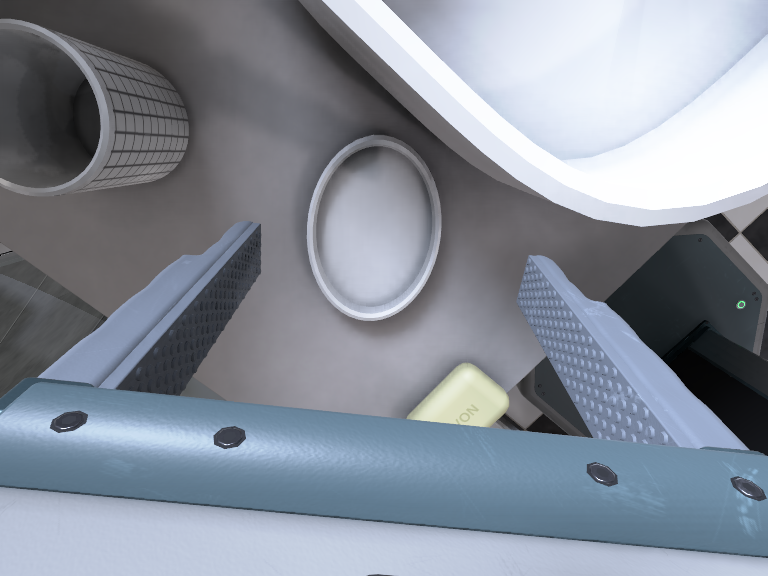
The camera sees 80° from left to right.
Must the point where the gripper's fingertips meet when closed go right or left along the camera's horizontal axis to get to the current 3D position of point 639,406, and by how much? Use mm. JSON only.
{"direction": "right", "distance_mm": 59}

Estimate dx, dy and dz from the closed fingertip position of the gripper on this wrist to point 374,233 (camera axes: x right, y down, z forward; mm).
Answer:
(-11, -28, 120)

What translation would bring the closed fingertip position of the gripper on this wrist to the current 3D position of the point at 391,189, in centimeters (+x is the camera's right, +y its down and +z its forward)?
(0.1, -5.7, 11.1)

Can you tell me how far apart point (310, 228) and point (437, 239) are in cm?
8.7

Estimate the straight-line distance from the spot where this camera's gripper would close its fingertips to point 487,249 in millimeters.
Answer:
152

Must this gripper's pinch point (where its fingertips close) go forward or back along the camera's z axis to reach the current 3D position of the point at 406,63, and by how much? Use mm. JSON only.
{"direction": "back", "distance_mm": 31}

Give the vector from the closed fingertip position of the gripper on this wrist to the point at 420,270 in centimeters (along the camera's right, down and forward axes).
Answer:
(2.3, -0.2, 12.8)

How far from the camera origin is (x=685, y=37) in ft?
0.916

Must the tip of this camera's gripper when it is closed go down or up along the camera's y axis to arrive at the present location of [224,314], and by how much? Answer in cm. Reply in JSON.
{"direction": "down", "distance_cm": 2.0}

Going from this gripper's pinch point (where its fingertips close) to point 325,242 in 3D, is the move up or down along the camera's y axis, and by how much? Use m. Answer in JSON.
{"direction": "up", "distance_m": 0.022}

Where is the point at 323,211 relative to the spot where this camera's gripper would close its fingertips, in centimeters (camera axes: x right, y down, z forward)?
(-4.7, -4.3, 11.5)

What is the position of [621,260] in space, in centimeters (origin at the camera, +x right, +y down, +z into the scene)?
(17.8, -2.1, 34.5)

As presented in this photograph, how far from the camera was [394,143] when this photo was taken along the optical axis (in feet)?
0.977

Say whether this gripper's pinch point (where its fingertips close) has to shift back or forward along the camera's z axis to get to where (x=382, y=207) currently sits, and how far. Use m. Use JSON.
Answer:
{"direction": "forward", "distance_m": 0.115}

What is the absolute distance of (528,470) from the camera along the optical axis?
72 millimetres

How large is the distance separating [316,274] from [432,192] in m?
0.098

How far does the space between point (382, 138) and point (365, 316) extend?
0.404 feet

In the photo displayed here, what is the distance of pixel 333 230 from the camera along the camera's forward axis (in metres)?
0.327

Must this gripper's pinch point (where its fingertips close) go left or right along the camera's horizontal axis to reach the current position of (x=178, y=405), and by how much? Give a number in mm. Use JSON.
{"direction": "left", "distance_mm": 38}

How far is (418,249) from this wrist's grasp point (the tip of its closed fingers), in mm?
127
